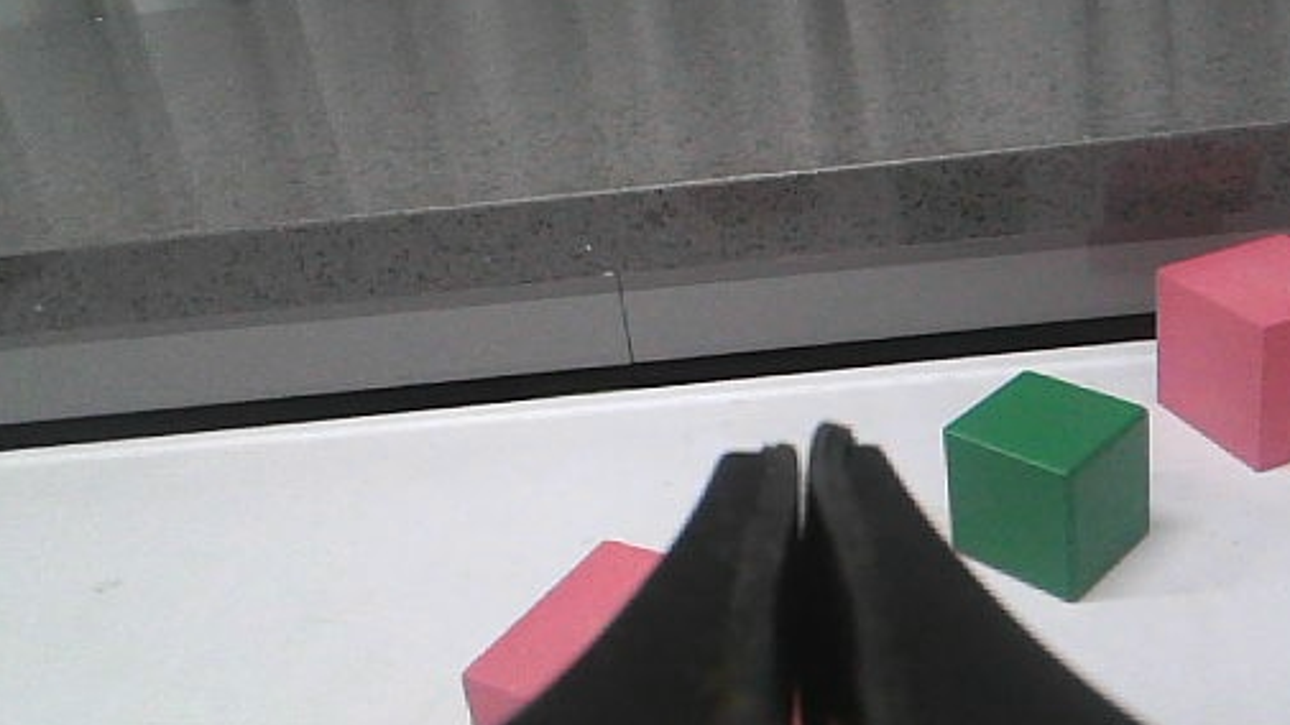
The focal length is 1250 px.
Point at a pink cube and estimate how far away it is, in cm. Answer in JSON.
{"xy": [1275, 335], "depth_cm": 43.8}
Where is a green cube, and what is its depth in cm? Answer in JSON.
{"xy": [1048, 455], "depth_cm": 39.4}
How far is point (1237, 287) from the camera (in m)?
0.465
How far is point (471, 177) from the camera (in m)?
0.573
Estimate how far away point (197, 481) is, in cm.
53.8
